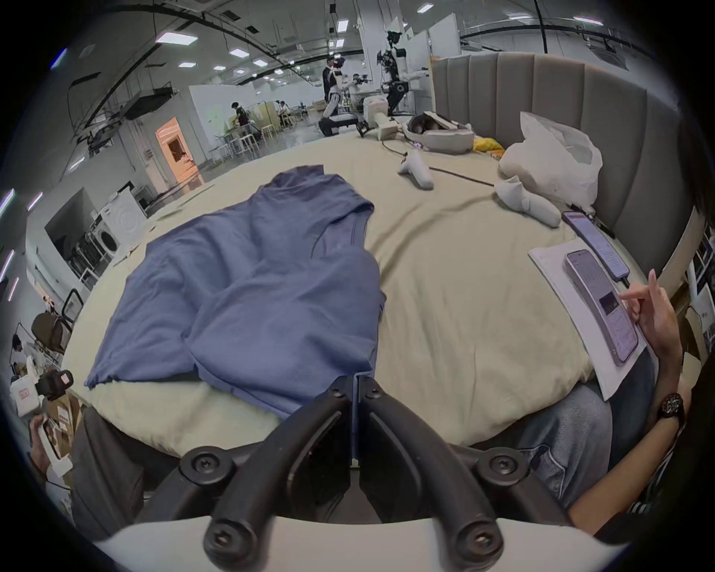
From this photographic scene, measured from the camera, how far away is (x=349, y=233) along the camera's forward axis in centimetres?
29.1

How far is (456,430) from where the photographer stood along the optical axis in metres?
0.121

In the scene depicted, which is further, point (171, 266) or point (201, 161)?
point (201, 161)

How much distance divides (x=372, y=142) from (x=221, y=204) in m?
0.543

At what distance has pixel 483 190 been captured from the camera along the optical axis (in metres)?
0.328

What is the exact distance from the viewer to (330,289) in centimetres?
20.4

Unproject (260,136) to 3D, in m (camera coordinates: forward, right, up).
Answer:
(4.678, -2.796, 4.317)

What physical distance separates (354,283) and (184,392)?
0.762 feet

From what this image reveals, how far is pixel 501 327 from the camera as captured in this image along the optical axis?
16.7cm

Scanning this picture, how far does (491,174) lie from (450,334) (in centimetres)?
42.0

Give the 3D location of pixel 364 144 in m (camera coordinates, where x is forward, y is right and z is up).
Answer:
(0.632, 0.025, 0.494)

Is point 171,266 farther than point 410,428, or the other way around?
point 171,266

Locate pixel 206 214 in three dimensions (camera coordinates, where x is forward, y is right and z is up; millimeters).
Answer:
(444, -396, 189)

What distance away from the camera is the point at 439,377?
151 mm

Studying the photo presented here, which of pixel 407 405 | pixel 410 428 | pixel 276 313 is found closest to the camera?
pixel 410 428

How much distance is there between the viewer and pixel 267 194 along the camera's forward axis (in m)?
0.395

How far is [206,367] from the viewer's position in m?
0.165

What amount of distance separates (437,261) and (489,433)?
0.605 feet

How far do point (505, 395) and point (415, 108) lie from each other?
4682 mm

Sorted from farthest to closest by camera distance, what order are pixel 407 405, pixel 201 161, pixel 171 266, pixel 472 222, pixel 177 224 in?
pixel 201 161 → pixel 177 224 → pixel 171 266 → pixel 472 222 → pixel 407 405

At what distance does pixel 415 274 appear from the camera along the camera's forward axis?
0.224m

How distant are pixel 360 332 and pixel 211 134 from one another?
7.668m

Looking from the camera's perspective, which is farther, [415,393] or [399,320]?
[399,320]
